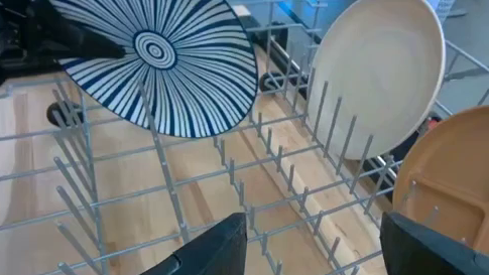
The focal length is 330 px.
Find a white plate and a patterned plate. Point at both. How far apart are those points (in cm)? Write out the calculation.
White plate: pixel (379, 61), depth ≈ 40.7 cm
Patterned plate: pixel (177, 30), depth ≈ 32.3 cm
Gap across the image ≈ 22.1 cm
Depth gap = 40.7 − 32.3 = 8.4 cm
Total distance = √(gap across the image² + depth gap²) = √(22.1² + 8.4²) = 23.6 cm
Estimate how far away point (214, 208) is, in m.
0.408
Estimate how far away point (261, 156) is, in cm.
47.6
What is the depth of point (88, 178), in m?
0.408
